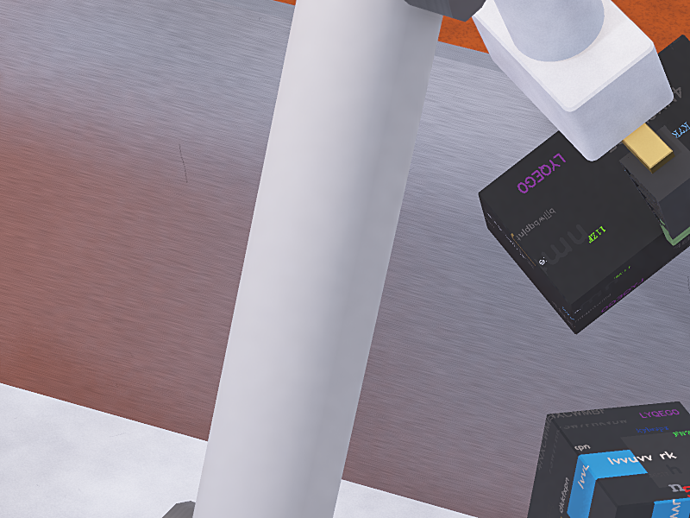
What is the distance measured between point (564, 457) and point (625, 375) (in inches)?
18.15

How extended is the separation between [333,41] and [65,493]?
0.493m

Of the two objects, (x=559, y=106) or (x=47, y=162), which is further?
(x=47, y=162)

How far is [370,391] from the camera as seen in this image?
1.711m

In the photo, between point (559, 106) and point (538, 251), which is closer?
point (559, 106)

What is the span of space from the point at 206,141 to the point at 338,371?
0.598 meters

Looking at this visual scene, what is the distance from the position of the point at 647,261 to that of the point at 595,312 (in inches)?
1.66

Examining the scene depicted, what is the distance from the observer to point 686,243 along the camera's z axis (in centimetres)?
152.6

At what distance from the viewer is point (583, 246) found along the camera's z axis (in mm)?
1475

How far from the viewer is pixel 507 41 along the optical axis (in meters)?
1.388

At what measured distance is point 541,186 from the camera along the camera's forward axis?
148.6 centimetres

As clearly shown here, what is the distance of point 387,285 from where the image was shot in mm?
1674

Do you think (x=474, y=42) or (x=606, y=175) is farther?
(x=474, y=42)

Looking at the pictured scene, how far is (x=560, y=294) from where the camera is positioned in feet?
4.834

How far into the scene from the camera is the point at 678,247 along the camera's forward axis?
4.990 ft

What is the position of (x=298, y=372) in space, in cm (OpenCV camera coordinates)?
(-1.8, 4.3, 108.1)

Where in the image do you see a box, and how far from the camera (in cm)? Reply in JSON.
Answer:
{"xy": [586, 214], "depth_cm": 147.9}

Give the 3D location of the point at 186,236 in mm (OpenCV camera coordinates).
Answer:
(-94, -13, 1701)
